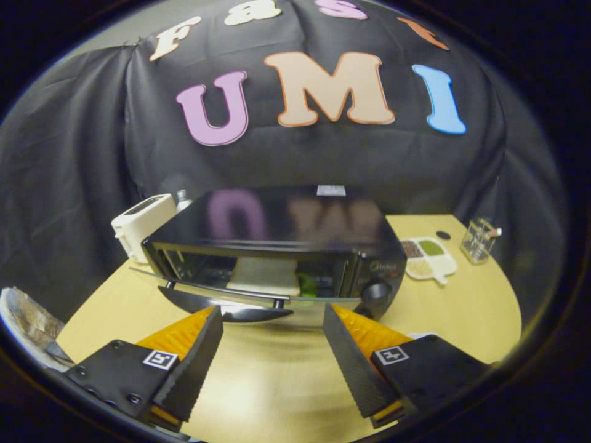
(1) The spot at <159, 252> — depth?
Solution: 9.4 in.
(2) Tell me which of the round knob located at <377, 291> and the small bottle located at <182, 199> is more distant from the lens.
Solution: The small bottle.
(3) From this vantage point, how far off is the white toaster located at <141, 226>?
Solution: 17.2 in.
